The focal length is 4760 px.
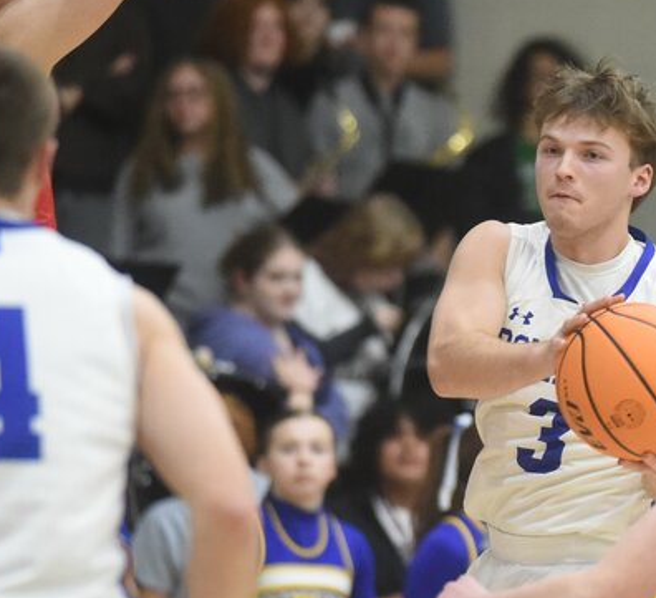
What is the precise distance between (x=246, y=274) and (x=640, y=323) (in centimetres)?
917

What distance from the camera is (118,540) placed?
762 centimetres

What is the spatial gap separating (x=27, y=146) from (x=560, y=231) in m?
3.26

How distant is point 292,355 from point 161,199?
1.75 meters

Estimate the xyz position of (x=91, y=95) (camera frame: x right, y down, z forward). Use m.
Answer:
(-1.02, -0.88, 20.66)

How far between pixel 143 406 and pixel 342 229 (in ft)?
42.7

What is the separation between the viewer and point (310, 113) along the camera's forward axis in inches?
862

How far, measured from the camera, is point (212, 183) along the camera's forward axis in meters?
20.0

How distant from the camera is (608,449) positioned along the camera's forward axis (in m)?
9.53

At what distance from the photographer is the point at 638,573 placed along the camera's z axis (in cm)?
810

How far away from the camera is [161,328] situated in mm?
7487

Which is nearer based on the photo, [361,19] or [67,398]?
[67,398]

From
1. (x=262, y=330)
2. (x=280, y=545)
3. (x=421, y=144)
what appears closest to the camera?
(x=280, y=545)

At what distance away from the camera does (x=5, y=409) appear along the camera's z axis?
23.5 feet

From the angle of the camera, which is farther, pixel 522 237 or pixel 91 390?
pixel 522 237

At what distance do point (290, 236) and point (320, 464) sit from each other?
4.99 meters

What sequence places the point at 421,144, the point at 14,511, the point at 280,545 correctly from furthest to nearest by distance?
the point at 421,144 → the point at 280,545 → the point at 14,511

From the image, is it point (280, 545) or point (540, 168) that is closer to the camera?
point (540, 168)

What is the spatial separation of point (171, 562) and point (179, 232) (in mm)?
4674

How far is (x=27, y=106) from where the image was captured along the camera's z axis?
7536 mm

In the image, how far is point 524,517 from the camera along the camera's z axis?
34.5 feet

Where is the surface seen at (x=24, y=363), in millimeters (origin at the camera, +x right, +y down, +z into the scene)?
(-461, 98, 7226)

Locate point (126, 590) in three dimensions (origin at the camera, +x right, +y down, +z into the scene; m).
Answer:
(-0.35, 0.51, 8.33)
